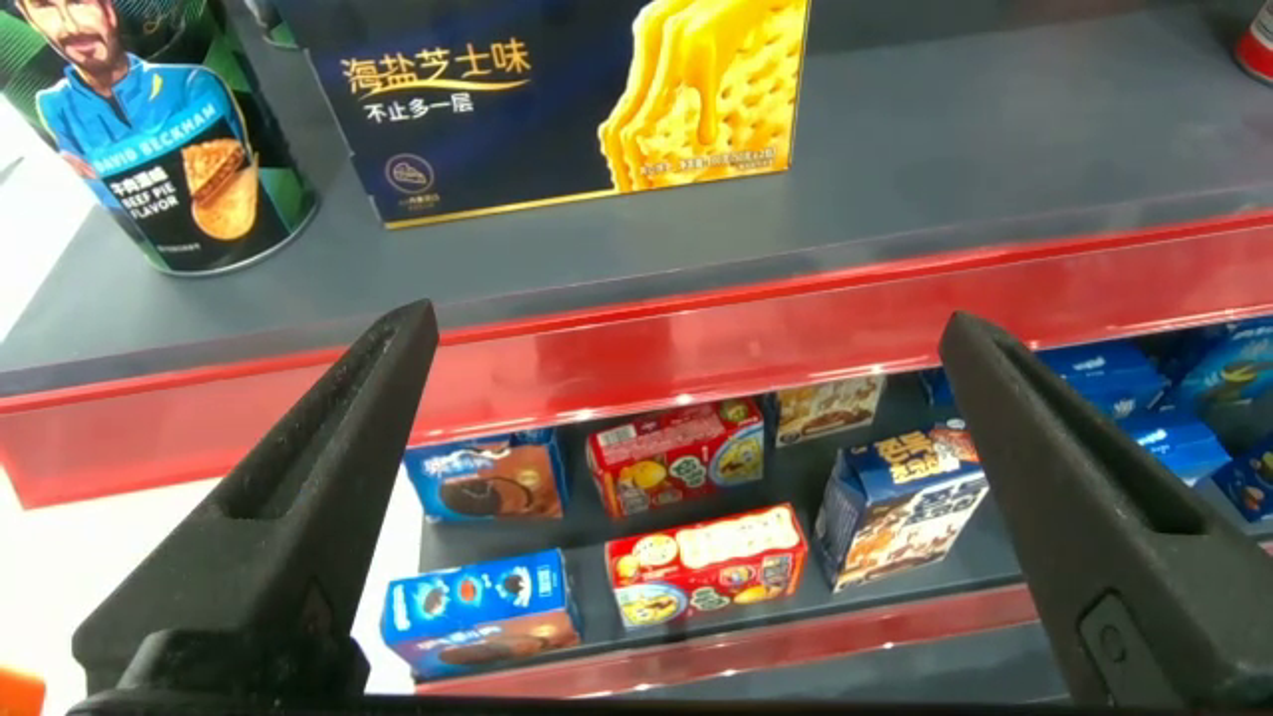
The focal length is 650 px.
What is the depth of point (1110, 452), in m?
0.088
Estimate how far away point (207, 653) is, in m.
0.064
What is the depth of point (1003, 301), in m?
0.202
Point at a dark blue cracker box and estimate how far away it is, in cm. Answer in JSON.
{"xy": [484, 615], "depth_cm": 40.5}
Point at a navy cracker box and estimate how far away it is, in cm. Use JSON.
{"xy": [599, 106], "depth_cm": 19.8}
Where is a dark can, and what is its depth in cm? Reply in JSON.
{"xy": [126, 70], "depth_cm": 16.7}
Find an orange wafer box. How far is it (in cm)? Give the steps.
Location: (701, 567)
Opposite edges: (613, 587), (806, 546)
Size in pixels = sqrt((806 - 613)^2 + (587 - 546)^2) = 197 px
Physical size ≈ 12.9 cm
Depth = focal length * physical size / size in pixels = 650 * 12.9 / 197 = 42.6 cm
